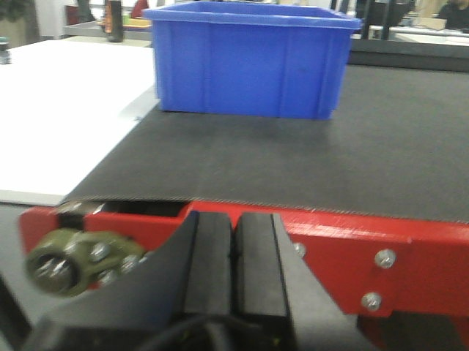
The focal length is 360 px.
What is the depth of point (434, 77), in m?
1.026
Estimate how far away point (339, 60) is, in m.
0.602
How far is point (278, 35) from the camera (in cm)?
58.8
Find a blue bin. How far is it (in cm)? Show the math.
Pixel: (266, 60)
Edge pixels: (155, 53), (345, 65)
Span in pixels = sqrt((345 - 155)^2 + (65 - 53)^2) = 190 px
Real span: about 32.1 cm
Depth = focal length * real span / span in pixels = 360 * 32.1 / 190 = 60.8 cm
